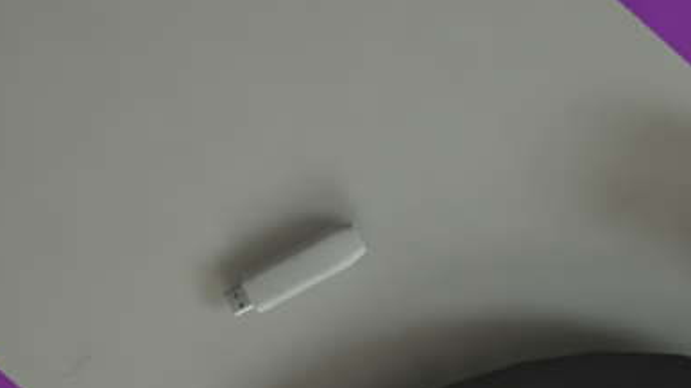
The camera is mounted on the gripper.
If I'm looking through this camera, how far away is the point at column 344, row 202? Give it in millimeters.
244 millimeters

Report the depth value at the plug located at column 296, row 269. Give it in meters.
0.238 meters

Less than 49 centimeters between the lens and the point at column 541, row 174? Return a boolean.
True

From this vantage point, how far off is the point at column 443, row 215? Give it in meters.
0.244 meters

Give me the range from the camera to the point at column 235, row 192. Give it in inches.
9.7 inches

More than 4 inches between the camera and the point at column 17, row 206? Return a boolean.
True

